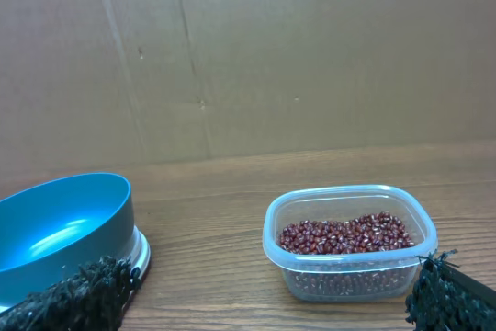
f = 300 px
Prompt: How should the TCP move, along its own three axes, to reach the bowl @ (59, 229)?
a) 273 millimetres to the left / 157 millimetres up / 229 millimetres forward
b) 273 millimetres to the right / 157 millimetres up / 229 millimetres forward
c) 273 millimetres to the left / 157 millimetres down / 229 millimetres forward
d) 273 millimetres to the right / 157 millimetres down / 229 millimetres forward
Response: c

